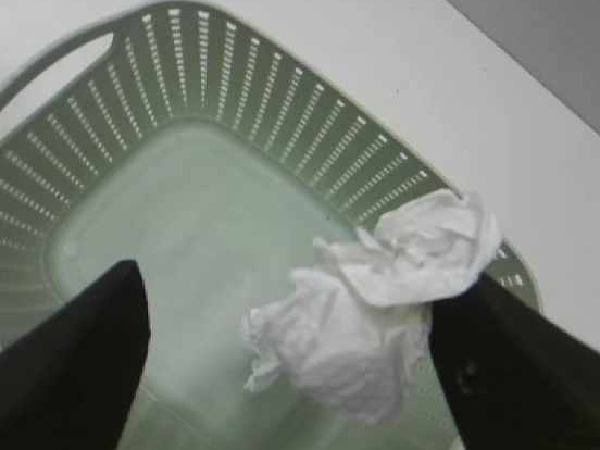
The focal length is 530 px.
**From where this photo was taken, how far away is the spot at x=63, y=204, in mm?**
about 262 mm

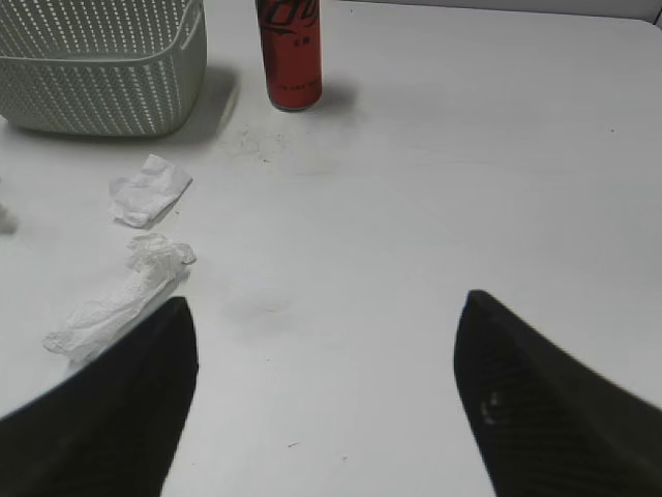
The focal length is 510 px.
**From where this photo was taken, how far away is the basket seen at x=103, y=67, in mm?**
about 405 mm

